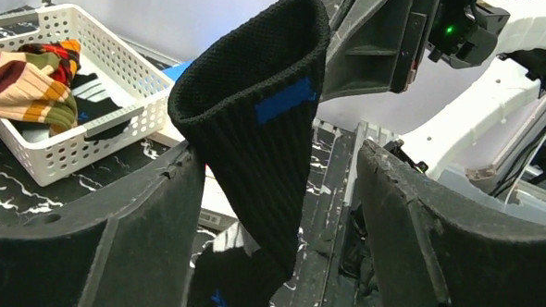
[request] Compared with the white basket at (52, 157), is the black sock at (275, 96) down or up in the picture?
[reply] Up
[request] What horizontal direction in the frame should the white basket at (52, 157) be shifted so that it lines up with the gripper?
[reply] Right
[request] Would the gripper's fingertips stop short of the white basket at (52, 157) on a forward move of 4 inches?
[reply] Yep
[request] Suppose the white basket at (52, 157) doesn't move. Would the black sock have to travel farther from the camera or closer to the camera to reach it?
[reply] Farther
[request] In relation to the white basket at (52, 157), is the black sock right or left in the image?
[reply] Right
